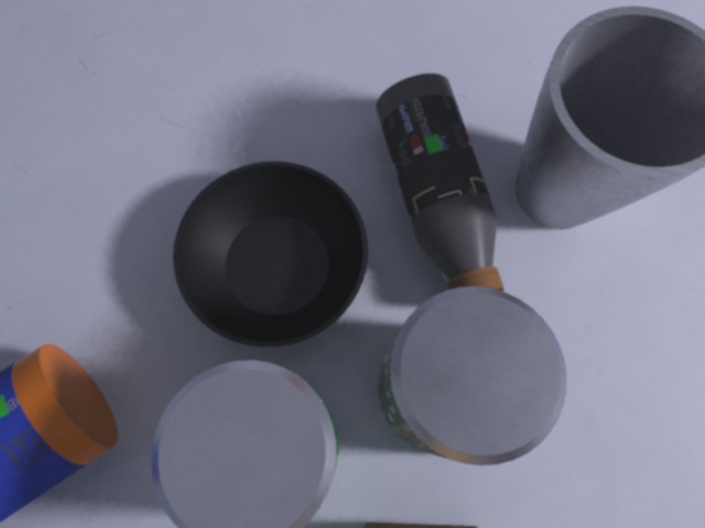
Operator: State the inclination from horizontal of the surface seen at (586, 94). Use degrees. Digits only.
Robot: 82
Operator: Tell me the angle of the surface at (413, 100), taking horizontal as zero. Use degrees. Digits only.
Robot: 16
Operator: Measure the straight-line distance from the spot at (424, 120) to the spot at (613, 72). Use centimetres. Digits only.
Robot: 10
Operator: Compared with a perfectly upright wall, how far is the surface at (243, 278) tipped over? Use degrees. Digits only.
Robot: 90
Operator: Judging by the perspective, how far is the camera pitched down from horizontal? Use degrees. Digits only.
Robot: 74
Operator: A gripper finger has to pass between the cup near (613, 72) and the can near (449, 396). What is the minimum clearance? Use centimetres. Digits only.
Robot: 7
